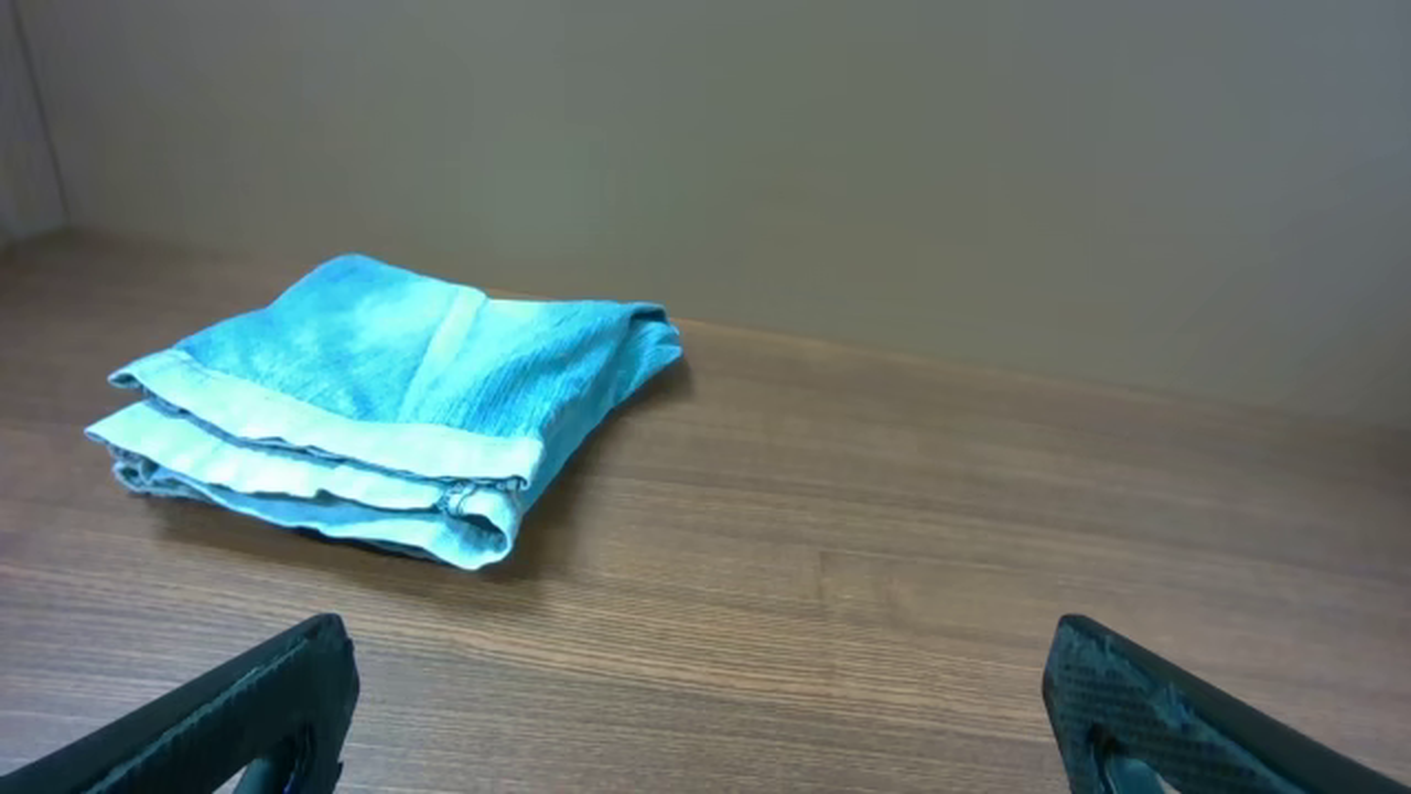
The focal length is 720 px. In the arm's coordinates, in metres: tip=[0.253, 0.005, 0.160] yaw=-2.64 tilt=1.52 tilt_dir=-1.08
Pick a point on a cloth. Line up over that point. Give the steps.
Cloth: pixel (375, 411)
Where the gripper would land: below the image
Gap right in the image ≈ -0.145 m
Gap up in the image ≈ 0.238 m
Image right, in the arm's axes = (cos(yaw), sin(yaw)) = (cos(-2.64), sin(-2.64)) = (-0.877, -0.481)
Image up, in the arm's axes = (-sin(yaw), cos(yaw)) = (0.481, -0.877)
Move = gap right × image right + gap up × image up = -0.145 × (-0.877, -0.481) + 0.238 × (0.481, -0.877) = (0.242, -0.139) m
Goal = tip + move = (0.253, 0.005) + (0.242, -0.139) = (0.495, -0.134) m
Distance to move = √(0.242² + (-0.139)²) = 0.279 m
Lined up already (within 0.02 m)? 0.279 ≥ 0.02, so no
